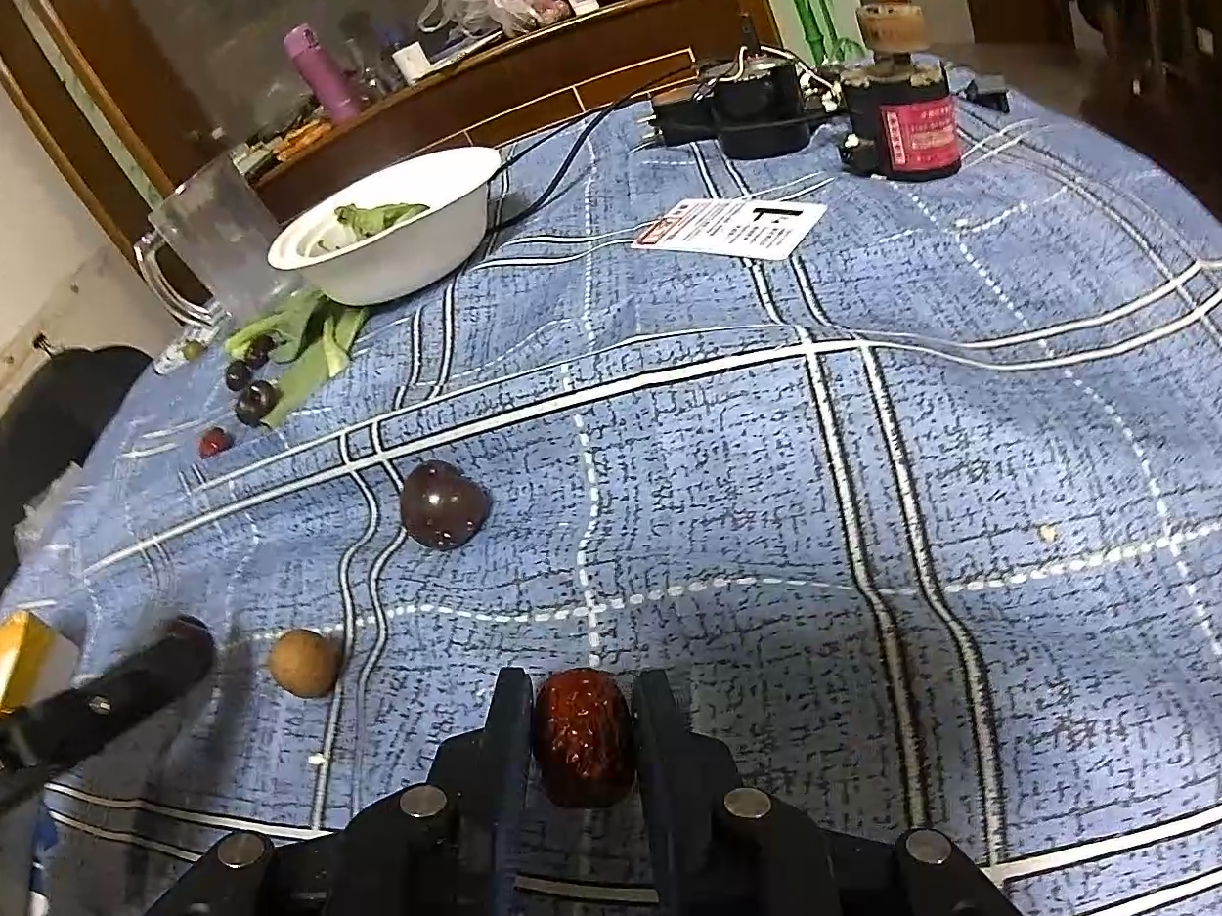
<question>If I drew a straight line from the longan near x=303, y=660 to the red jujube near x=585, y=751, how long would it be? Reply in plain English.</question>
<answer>approx 0.098 metres</answer>
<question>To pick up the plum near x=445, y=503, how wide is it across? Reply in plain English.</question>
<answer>Roughly 0.028 metres.</answer>
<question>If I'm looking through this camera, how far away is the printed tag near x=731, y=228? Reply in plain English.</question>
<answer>Roughly 0.243 metres from the viewpoint.</answer>
